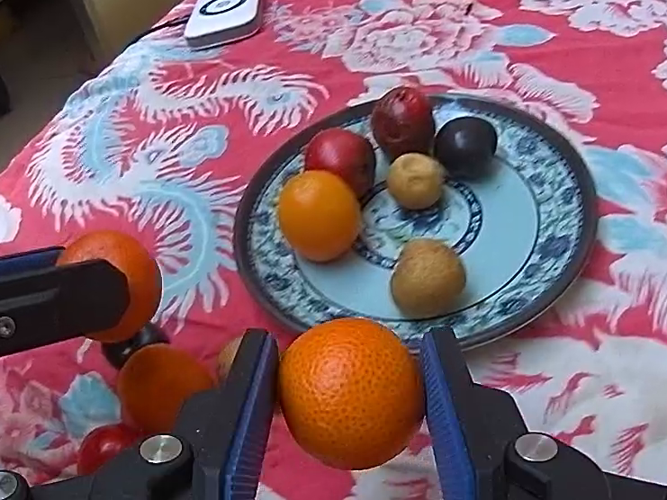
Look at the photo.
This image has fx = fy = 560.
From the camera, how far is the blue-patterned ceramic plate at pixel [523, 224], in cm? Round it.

It's about 21 centimetres away.

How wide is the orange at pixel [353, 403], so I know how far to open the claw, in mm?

29 millimetres, roughly.

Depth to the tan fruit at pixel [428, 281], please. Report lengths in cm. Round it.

18 centimetres.

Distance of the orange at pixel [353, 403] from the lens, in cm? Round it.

10 centimetres or so.

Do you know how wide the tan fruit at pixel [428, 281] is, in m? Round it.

About 0.02 metres.

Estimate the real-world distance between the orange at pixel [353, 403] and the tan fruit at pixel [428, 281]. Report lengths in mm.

82 millimetres

